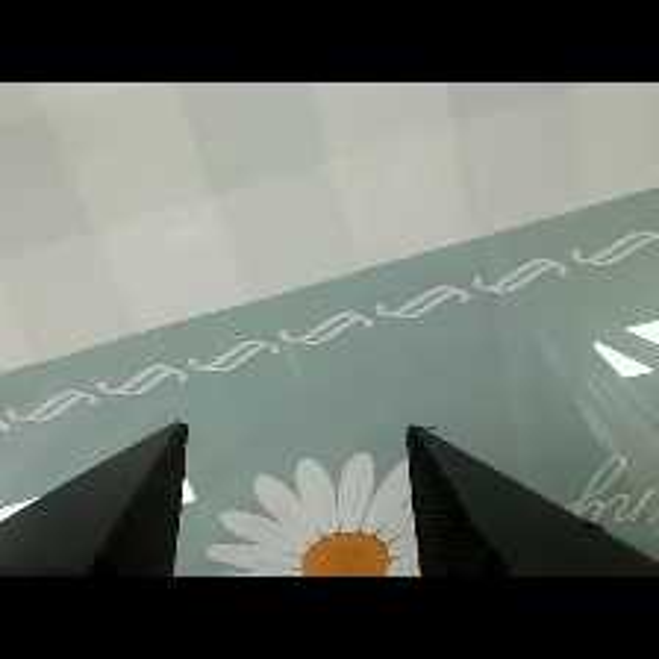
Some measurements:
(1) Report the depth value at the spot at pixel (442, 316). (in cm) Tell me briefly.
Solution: Somewhere near 25.2 centimetres.
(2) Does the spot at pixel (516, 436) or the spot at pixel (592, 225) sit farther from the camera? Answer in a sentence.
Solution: The spot at pixel (516, 436) sits farther back.
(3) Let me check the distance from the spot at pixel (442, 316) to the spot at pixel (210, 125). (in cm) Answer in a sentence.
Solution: It's about 10.3 centimetres.
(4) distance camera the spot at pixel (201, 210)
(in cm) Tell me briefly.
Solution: Looks like 22.8 centimetres.
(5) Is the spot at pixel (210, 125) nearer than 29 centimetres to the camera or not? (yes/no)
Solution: Yes.
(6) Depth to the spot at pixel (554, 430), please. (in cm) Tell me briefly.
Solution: Maybe 27.9 centimetres.
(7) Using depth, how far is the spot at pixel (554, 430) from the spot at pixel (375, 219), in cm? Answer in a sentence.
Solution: The distance is about 11.6 centimetres.
